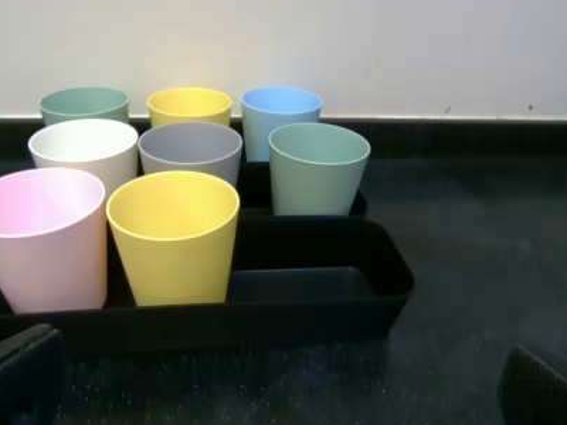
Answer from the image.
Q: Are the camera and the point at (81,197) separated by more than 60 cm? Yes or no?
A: no
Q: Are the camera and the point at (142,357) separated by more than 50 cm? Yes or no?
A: no
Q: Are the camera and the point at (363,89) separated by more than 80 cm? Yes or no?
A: no
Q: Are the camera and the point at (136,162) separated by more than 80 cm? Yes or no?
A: no
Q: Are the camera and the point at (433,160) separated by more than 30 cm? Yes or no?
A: yes
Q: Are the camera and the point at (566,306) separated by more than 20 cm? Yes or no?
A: yes
